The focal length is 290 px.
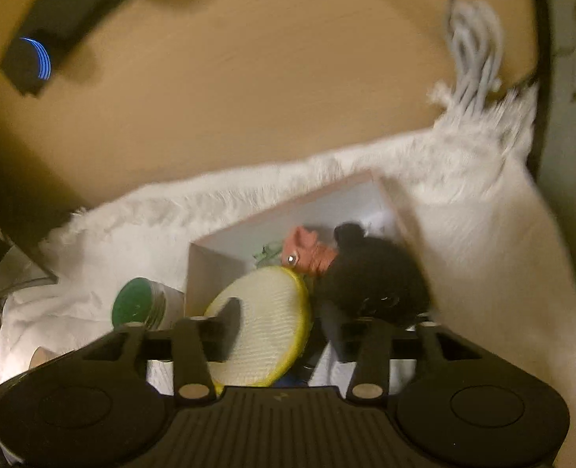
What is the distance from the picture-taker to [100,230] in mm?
353

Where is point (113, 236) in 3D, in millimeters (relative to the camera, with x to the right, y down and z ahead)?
(-239, 3, 350)

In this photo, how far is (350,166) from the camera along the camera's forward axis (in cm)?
26.2

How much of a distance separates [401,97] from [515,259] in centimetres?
17.3

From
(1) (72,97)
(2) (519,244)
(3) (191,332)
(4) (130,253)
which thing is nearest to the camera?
(3) (191,332)

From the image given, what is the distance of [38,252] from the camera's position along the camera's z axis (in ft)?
1.237

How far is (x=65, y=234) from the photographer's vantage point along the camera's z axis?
372 millimetres

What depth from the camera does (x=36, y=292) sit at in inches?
16.70

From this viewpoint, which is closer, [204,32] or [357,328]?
[357,328]

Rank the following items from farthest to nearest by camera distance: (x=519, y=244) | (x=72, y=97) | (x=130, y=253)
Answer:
(x=130, y=253)
(x=72, y=97)
(x=519, y=244)

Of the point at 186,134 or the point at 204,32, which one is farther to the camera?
the point at 186,134

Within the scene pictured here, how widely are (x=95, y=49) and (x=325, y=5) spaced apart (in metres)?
0.223

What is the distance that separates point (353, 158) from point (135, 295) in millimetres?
247

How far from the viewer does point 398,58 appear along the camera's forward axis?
0.682 ft

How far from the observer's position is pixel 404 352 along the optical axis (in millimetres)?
81

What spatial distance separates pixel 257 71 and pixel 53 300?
52.5 centimetres

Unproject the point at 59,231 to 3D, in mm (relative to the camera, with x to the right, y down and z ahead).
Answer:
(-377, -6, 376)

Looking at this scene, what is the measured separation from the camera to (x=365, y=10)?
0.179 m

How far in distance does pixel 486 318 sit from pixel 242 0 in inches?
12.45

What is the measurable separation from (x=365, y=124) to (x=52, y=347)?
0.567 m

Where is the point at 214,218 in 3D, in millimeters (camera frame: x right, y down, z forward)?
(-80, -17, 313)

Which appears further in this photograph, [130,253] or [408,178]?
[130,253]

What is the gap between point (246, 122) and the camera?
10.85 inches
